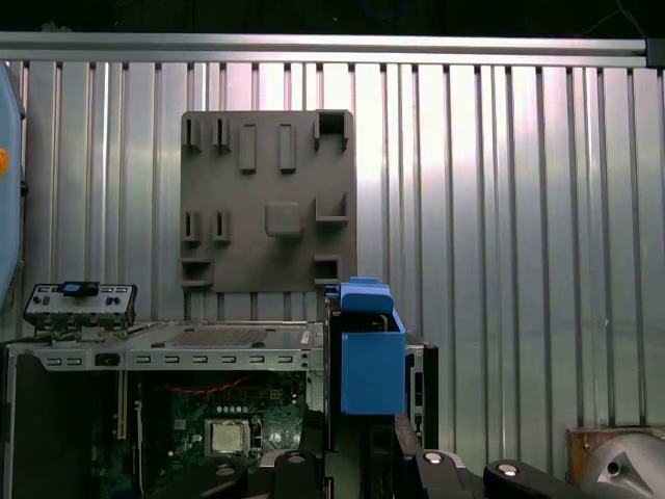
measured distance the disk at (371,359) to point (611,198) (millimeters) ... 533
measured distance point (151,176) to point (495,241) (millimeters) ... 428
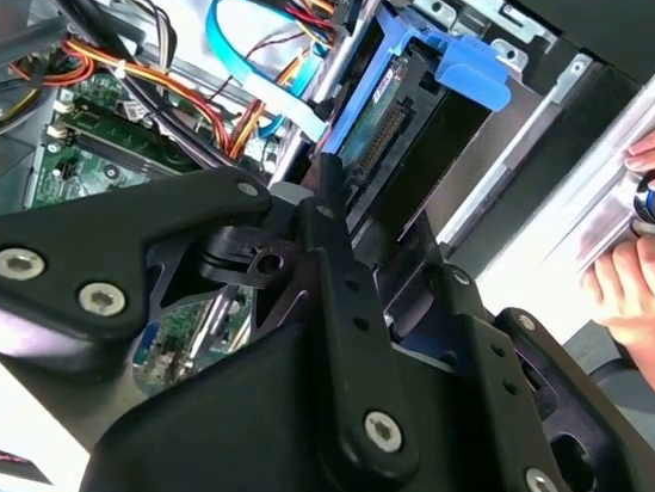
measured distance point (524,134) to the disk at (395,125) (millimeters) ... 86
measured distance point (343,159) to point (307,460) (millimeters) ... 100
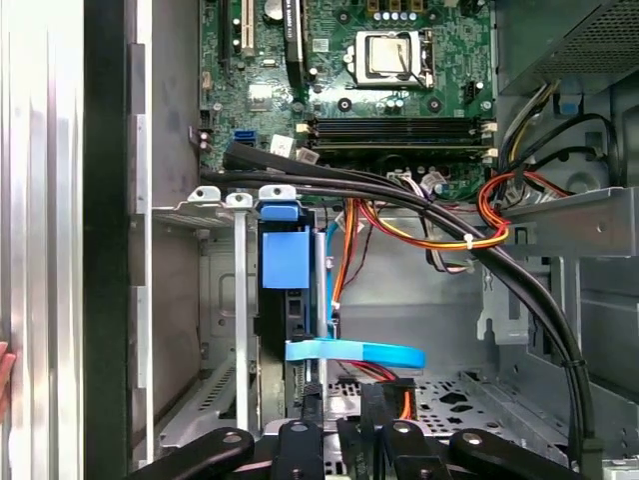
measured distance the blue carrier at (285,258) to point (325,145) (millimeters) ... 163
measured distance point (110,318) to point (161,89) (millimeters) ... 149
